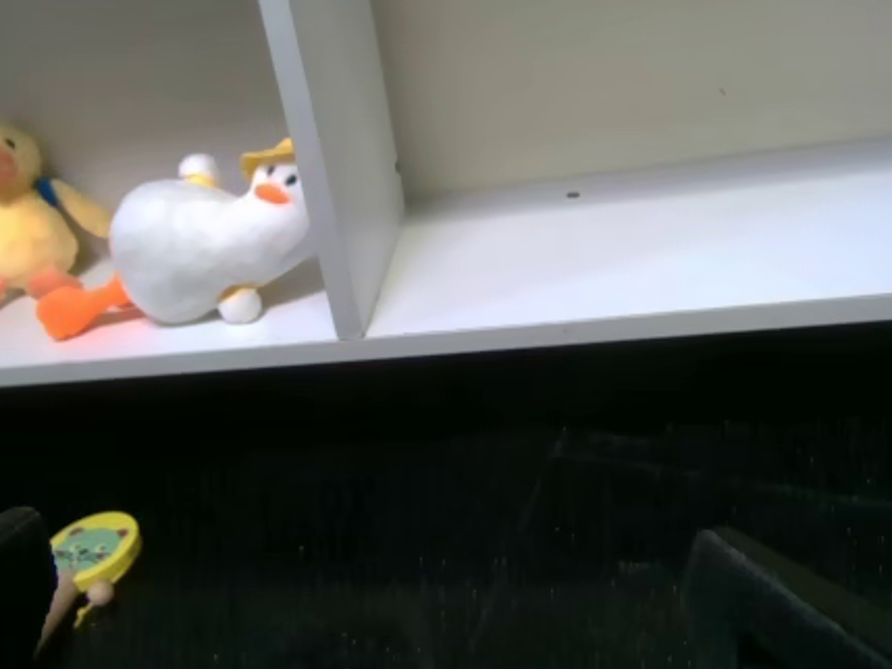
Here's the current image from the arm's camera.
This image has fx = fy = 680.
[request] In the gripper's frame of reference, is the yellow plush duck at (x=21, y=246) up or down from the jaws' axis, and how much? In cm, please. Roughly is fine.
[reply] down: 9
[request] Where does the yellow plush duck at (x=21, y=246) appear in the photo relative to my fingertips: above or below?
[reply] above
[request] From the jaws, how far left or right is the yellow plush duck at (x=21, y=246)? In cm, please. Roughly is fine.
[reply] left: 24
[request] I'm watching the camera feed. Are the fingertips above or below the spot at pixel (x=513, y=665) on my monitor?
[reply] above
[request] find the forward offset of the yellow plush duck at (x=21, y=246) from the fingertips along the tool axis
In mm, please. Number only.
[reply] 331
